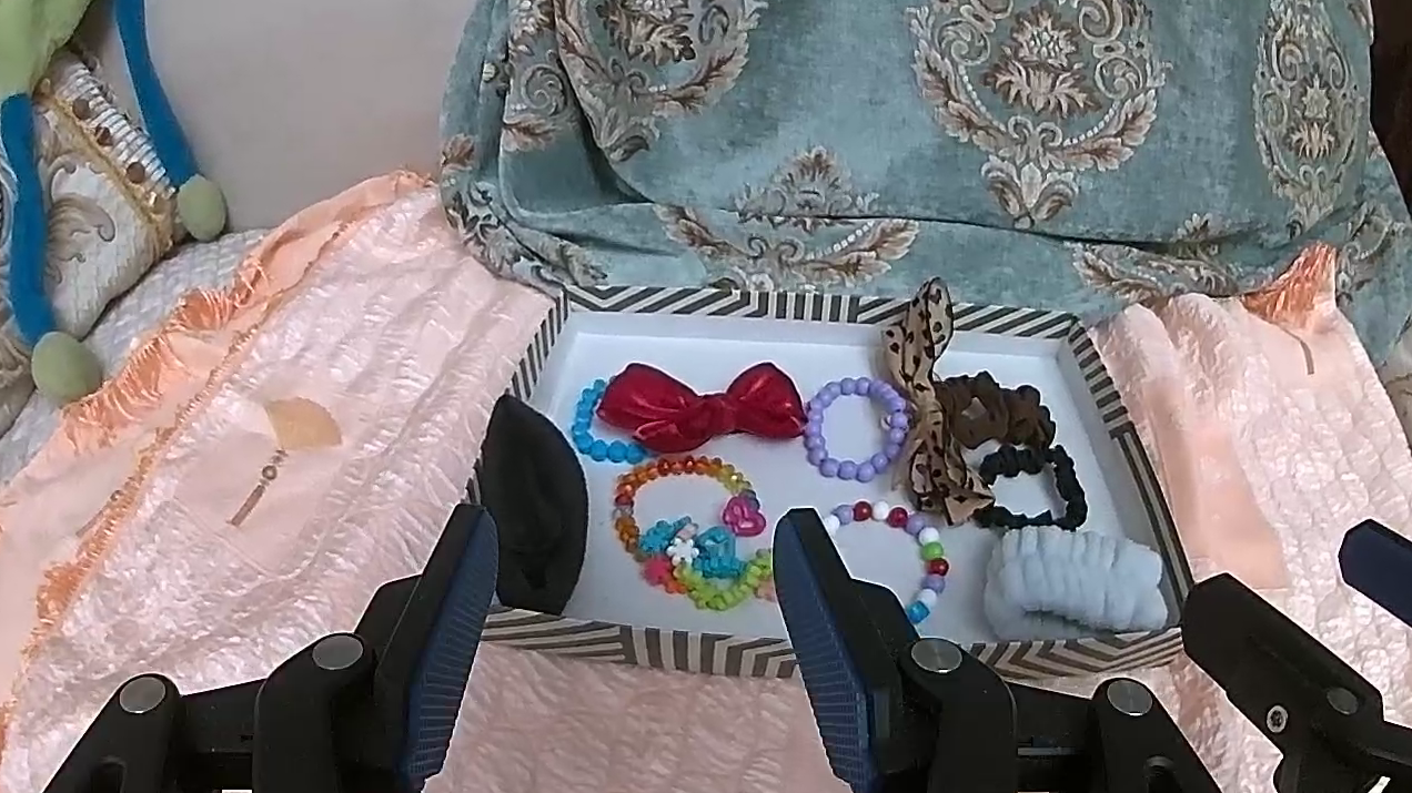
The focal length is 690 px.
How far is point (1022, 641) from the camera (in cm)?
21.0
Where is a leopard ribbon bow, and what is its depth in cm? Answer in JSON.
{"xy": [939, 480], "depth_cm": 30.4}
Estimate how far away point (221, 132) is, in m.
0.640
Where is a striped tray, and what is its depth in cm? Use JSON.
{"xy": [698, 335], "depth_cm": 42.2}
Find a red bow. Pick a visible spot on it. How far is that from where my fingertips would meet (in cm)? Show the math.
Where the fingertips would meet: pixel (630, 543), depth ≈ 13.1 cm
Red bow: pixel (649, 405), depth ≈ 35.3 cm
Ahead = object depth − fingertip depth = 35.3 − 13.1 = 22.2 cm
Right of the fingertips ≈ 1.0 cm
Down from the fingertips ≈ -1.4 cm
Total distance = √(ahead² + right² + down²) = √(22.2² + 1.0² + (-1.4)²) = 22.3 cm
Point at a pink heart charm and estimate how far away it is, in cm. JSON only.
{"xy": [742, 516], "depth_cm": 30.9}
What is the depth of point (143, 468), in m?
0.360
